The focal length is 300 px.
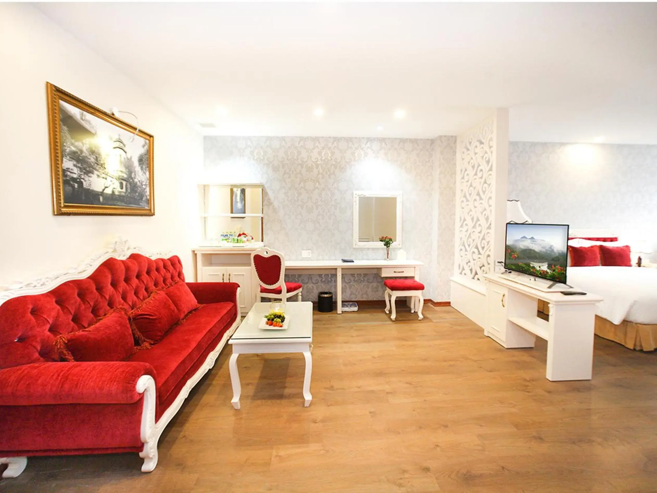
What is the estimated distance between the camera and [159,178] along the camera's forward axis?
350cm

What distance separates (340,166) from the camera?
5050 mm

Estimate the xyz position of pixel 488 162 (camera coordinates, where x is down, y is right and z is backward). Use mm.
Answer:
(-1099, 2093, -4016)

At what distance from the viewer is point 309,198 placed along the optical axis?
5.04 meters

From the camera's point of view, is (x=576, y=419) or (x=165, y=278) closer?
(x=576, y=419)

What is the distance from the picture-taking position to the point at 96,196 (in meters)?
2.46

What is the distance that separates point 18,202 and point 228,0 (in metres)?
1.77

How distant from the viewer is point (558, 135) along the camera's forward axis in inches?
195

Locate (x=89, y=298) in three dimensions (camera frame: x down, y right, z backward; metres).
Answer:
(0.37, -1.69, -2.13)

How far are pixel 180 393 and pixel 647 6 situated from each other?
3946mm

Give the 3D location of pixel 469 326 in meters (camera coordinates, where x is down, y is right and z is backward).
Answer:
(1.07, 1.90, -4.13)

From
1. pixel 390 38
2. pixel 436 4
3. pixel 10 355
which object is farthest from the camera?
pixel 390 38

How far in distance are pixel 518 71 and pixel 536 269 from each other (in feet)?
6.37

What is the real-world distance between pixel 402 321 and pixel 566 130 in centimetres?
383

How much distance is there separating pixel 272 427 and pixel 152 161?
2912 millimetres

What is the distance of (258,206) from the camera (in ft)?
15.8

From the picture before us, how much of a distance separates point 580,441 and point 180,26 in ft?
12.7

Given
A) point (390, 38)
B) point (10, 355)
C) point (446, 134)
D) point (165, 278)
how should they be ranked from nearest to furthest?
point (10, 355), point (390, 38), point (165, 278), point (446, 134)

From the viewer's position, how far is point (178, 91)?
3.19 m

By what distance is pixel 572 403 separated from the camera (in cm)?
241

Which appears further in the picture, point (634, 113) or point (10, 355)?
point (634, 113)

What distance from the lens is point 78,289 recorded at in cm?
210
